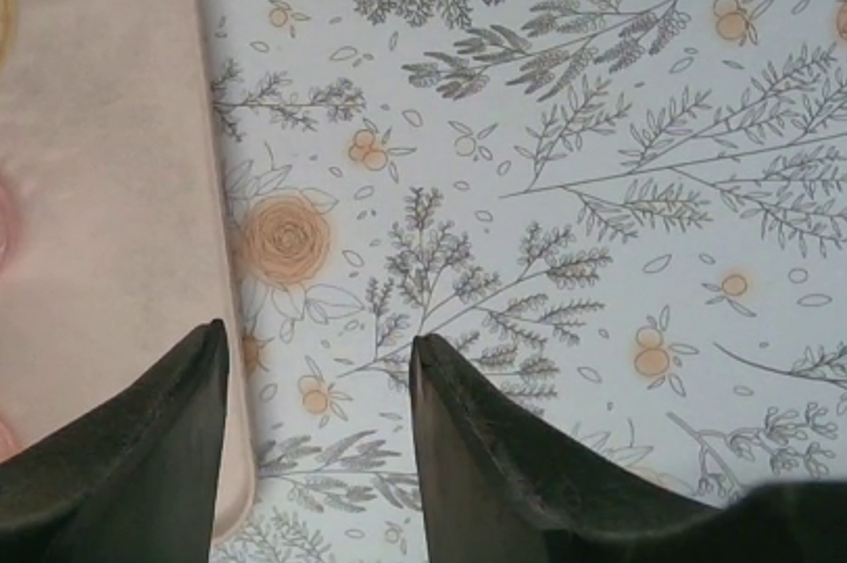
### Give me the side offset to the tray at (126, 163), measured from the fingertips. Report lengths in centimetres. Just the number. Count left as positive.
8.7

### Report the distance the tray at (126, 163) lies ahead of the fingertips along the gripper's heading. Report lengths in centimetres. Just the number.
17.7

